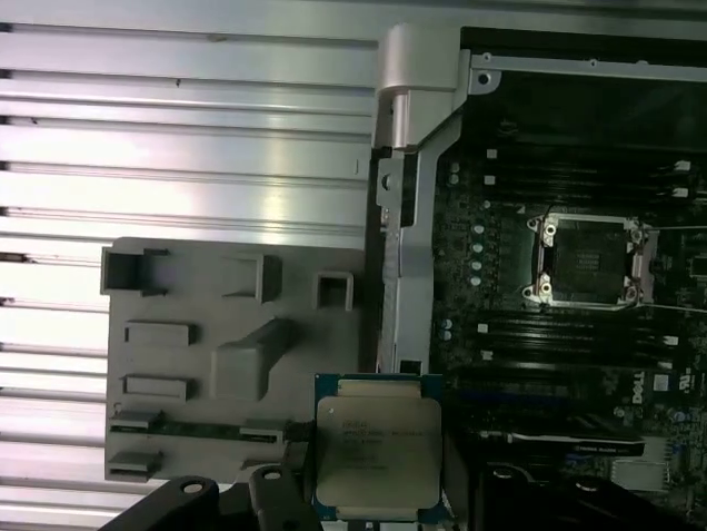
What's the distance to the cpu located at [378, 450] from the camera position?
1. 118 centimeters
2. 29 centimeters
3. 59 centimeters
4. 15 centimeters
4.
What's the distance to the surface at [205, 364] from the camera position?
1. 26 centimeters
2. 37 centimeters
2.
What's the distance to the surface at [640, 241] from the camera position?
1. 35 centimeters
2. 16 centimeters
1.
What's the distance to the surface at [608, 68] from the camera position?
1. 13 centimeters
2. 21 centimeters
2.
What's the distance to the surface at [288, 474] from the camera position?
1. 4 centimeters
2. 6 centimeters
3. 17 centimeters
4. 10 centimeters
4.
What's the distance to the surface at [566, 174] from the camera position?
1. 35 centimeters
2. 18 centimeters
1.
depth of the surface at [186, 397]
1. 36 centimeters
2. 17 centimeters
1.
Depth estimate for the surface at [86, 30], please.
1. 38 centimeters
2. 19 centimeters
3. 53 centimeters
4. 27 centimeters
1.
